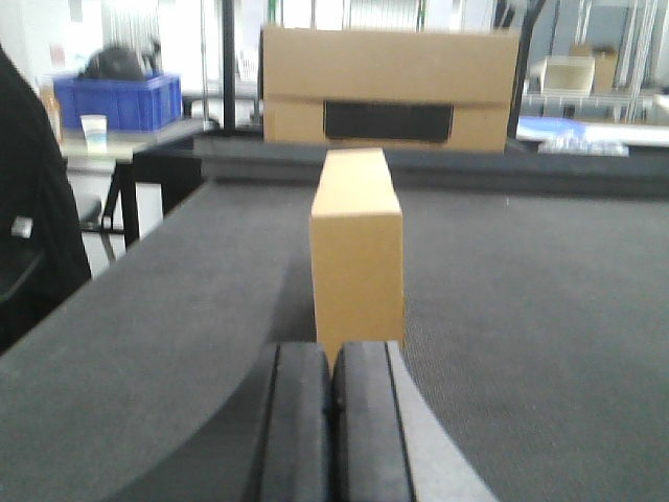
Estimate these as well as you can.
line length the package @ (355,257) to the spot at (638,217) (cm):
72.0
line length the spot at (477,460) to the spot at (504,449) (cm):
2.2
the spot at (39,139) vs the package @ (355,257) closest:
package @ (355,257)
z offset the spot at (89,351) from the spot at (504,449) (cm):
10.6
range offset the spot at (271,300) behind the spot at (477,460) (cm):
20.3
farther from camera (the spot at (638,217) vs the spot at (89,448)):
spot at (638,217)
